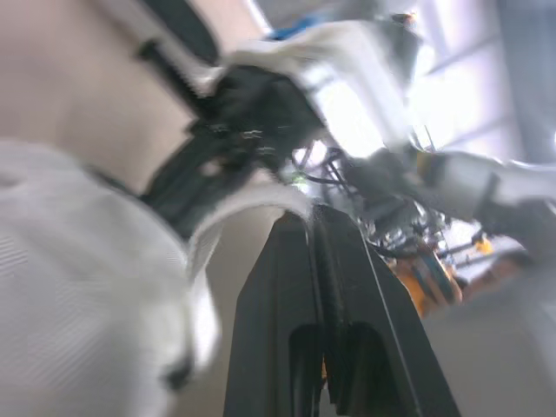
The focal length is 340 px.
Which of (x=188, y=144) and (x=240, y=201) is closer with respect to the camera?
(x=240, y=201)

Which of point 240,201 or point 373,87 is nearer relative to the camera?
point 240,201

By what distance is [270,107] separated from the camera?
15.4cm

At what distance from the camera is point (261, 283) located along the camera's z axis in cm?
6.5

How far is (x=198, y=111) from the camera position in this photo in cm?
17.5

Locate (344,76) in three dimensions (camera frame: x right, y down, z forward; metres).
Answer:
(0.025, -0.051, 0.132)

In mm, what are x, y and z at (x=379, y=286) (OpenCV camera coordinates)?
(18, 15, 63)

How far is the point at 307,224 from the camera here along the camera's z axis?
0.080 meters

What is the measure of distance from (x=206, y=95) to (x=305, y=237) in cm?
13.0

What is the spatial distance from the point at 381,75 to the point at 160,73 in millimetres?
106

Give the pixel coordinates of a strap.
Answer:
[261, 198]

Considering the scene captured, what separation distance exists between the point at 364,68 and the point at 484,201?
0.246 meters

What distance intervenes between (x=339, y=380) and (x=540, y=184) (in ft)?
1.093

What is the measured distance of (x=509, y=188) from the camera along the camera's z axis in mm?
310

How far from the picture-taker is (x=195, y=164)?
162 mm

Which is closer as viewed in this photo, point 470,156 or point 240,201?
point 240,201

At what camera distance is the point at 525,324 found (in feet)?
0.781

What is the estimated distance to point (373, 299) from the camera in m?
0.061
